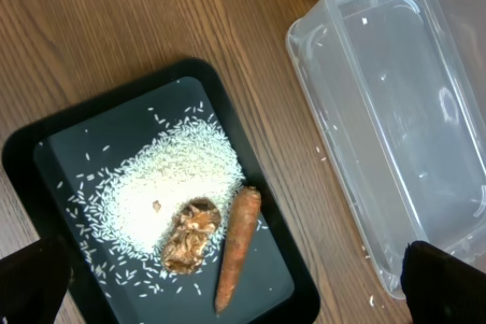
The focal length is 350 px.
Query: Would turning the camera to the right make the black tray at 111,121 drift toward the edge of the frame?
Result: yes
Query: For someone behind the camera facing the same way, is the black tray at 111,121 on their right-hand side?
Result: no
